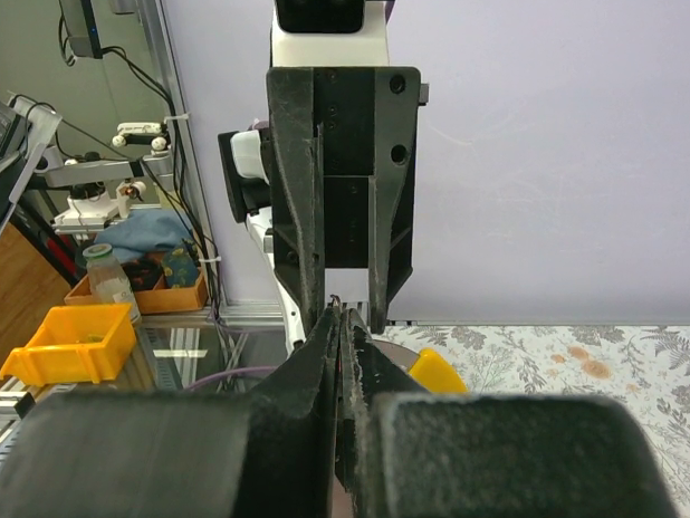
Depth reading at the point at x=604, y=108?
It's about 664 mm away.
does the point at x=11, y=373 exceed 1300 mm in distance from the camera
no
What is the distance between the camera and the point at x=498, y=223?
766 mm or so.
